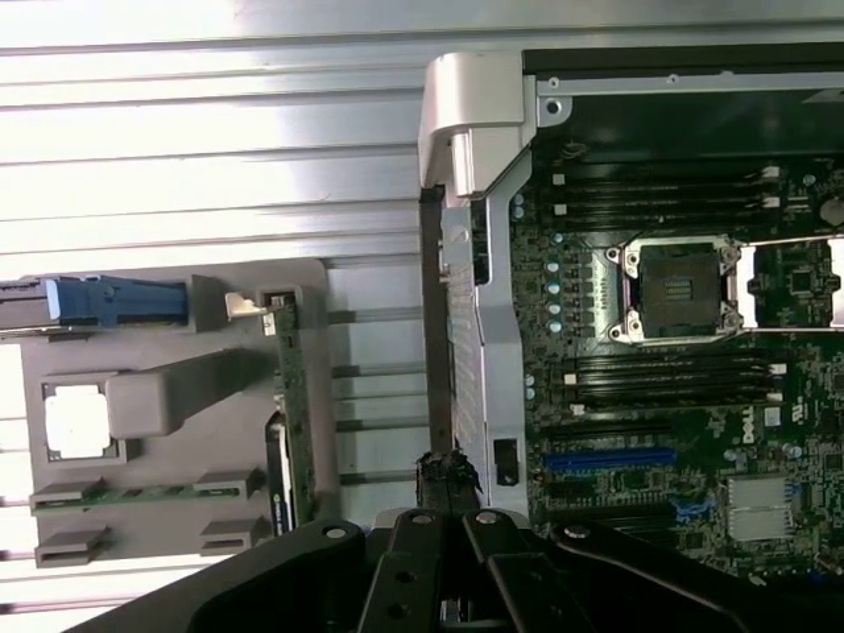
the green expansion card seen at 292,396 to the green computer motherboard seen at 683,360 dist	27 centimeters
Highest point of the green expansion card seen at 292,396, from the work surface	8 centimeters
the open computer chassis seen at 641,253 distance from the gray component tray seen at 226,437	32 centimeters
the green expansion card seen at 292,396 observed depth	31 centimeters
